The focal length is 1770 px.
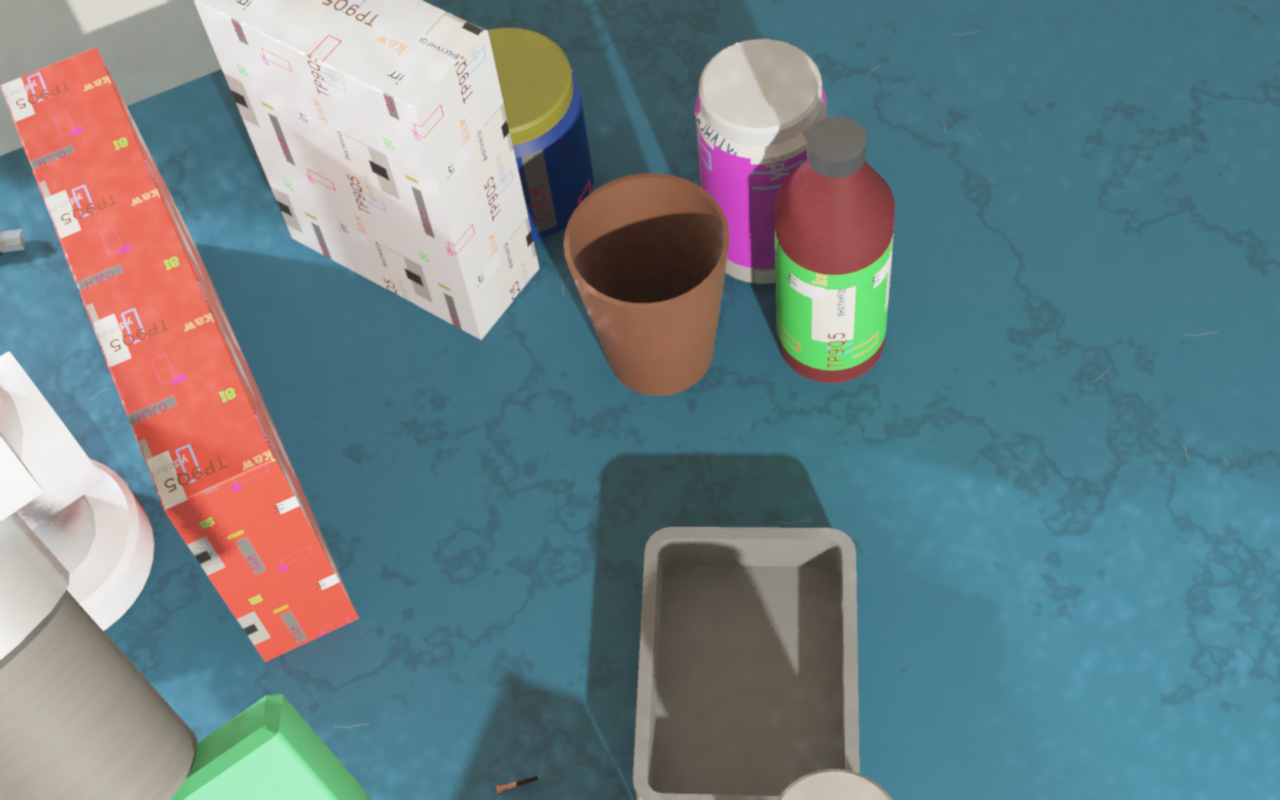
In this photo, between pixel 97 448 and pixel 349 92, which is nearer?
pixel 349 92

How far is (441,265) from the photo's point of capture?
3.363 ft

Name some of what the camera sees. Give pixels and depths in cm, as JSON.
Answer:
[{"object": "bottle", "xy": [833, 257], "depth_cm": 93.4}, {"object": "jar", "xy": [755, 141], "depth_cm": 96.5}]

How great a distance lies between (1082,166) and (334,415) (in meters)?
0.49

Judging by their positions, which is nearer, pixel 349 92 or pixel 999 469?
pixel 349 92

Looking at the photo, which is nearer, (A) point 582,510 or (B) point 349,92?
(B) point 349,92

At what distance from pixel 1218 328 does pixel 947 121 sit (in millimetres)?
220

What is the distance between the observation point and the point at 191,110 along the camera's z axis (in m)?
1.19

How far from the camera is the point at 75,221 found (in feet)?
3.00

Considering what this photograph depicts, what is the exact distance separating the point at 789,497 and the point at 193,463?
0.34 meters

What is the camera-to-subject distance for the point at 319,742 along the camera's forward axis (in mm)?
565

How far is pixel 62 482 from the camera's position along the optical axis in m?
0.91

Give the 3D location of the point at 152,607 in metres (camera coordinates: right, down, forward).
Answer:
(-0.276, 0.118, 1.002)

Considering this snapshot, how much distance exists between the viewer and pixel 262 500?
0.85m

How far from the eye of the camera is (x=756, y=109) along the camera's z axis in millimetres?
965

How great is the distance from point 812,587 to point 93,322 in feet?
1.33

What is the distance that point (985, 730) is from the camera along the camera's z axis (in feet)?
3.04

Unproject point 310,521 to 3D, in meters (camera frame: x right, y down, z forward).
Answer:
(-0.172, 0.064, 0.924)
